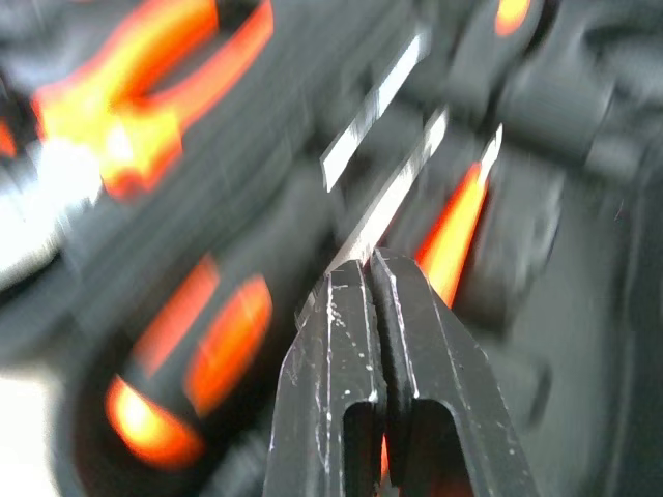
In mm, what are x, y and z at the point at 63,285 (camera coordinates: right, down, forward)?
(-66, 9, 98)

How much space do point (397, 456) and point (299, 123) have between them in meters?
0.102

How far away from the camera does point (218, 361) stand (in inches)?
3.58

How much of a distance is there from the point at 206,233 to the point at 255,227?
0.50 inches

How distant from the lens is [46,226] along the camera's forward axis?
0.106 meters

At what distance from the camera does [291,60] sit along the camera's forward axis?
14.1 centimetres

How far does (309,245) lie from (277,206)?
15mm

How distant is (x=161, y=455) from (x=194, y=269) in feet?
0.139

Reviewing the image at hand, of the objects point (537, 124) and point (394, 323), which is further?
point (537, 124)

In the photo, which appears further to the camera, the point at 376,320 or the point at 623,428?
the point at 623,428

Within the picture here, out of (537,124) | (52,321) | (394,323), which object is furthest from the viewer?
(537,124)

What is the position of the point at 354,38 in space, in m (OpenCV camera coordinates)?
(0.008, -0.079, 0.151)

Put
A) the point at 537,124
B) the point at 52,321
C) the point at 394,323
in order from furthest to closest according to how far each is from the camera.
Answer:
1. the point at 537,124
2. the point at 52,321
3. the point at 394,323

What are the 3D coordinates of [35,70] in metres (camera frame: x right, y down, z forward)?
(-0.103, -0.062, 0.139)

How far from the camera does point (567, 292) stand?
0.113 metres

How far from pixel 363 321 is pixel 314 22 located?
129mm

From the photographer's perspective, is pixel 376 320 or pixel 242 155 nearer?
pixel 376 320

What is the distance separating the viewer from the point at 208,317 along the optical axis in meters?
0.095

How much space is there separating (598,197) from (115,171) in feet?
0.478

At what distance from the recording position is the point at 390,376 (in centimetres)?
6.1

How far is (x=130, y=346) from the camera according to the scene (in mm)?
93

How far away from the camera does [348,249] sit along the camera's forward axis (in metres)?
0.113

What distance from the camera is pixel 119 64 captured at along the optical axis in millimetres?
134
